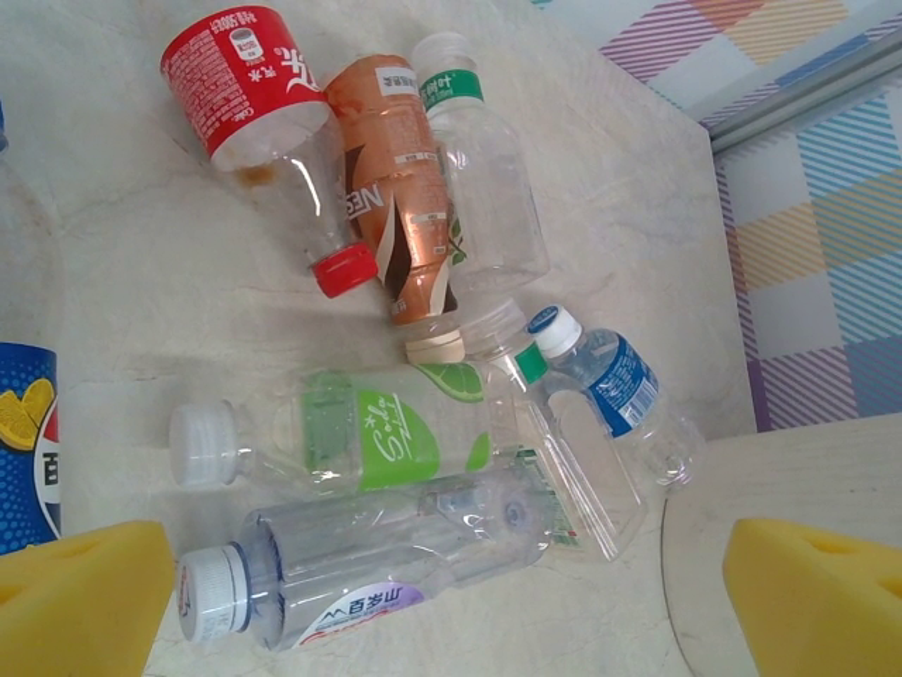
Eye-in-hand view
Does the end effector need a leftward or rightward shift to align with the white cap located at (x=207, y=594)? left
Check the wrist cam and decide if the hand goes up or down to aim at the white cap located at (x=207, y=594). down
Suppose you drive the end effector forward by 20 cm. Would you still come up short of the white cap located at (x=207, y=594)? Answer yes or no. no
